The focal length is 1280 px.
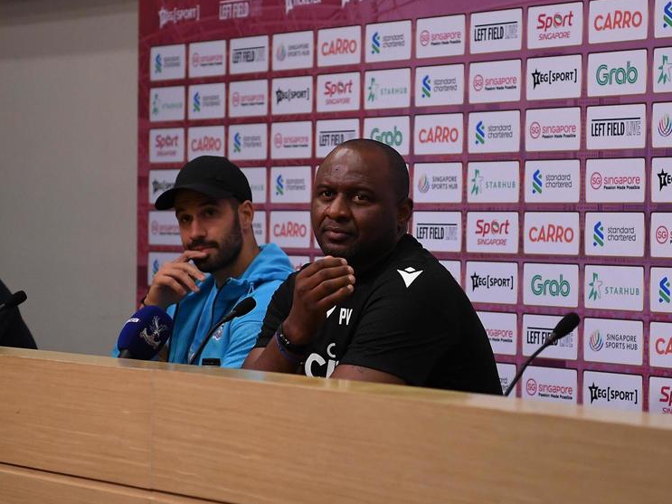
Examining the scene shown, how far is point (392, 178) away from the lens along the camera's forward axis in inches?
104

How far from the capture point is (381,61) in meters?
4.03

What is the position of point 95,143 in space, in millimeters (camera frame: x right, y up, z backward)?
(-986, 445, -5257)

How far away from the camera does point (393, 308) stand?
2396 millimetres

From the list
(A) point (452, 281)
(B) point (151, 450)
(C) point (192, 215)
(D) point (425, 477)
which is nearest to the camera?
(D) point (425, 477)

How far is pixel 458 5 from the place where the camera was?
3808mm

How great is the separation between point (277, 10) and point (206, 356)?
5.46 ft

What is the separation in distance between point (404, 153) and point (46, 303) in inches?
84.5

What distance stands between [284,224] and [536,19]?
3.89 feet

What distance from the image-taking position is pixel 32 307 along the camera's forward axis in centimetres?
555

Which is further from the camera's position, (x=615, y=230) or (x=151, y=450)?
(x=615, y=230)

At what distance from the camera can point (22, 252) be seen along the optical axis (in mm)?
5591

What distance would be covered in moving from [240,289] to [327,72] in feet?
4.42

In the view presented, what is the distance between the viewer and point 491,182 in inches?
147

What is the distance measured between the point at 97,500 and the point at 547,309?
6.53 feet

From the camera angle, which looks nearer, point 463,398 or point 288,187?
point 463,398

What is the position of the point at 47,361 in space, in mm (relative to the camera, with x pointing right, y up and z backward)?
(-439, -166, -1963)

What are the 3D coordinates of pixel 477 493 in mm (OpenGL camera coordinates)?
(160, -274, -1457)

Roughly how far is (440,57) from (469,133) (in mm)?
258

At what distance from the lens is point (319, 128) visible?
4220 millimetres

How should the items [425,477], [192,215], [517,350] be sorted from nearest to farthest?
[425,477], [192,215], [517,350]

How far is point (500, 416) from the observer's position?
4.71ft

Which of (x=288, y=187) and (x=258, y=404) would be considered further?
(x=288, y=187)
